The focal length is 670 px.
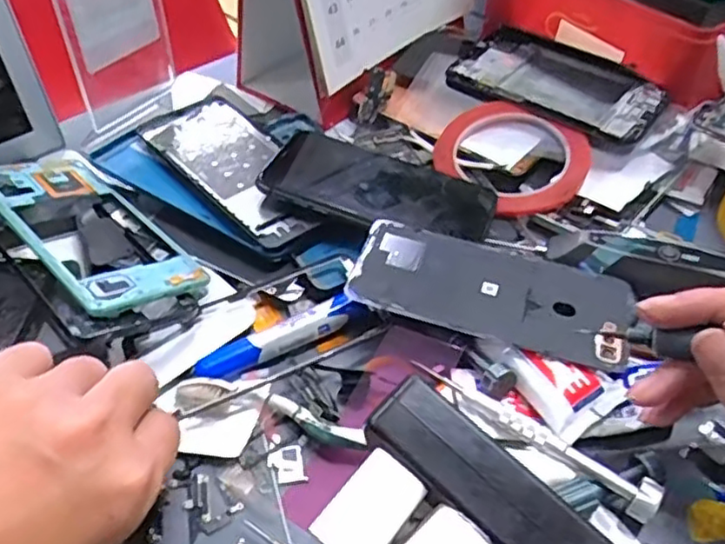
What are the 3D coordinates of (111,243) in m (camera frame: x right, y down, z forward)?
(-0.156, -0.018, 0.415)

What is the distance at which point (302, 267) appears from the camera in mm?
413

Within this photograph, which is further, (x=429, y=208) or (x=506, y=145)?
(x=506, y=145)

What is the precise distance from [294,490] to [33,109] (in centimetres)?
33.2

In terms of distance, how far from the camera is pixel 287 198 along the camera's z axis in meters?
0.42

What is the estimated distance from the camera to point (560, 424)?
335mm

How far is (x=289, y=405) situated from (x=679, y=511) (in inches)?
7.66

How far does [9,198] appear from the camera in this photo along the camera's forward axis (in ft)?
1.33

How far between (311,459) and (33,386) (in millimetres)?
141

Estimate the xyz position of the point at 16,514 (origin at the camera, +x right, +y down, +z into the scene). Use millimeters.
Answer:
(-112, 79, 216)

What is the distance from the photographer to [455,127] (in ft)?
1.61

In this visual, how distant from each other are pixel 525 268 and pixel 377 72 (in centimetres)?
22.0

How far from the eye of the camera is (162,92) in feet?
1.78

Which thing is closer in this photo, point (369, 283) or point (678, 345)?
point (678, 345)

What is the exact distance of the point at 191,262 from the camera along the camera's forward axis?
39.8 centimetres

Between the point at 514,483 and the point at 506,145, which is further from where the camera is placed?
the point at 506,145

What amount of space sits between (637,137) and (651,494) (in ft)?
0.86

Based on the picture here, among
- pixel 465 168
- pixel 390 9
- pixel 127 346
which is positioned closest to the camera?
pixel 127 346

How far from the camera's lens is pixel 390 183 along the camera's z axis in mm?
434

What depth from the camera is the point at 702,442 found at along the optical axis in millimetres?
341

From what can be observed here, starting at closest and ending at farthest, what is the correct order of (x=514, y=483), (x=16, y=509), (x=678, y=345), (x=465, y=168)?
(x=16, y=509)
(x=514, y=483)
(x=678, y=345)
(x=465, y=168)

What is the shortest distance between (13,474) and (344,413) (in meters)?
0.17

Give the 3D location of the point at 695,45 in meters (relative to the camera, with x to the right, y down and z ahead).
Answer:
(0.246, -0.167, 0.493)
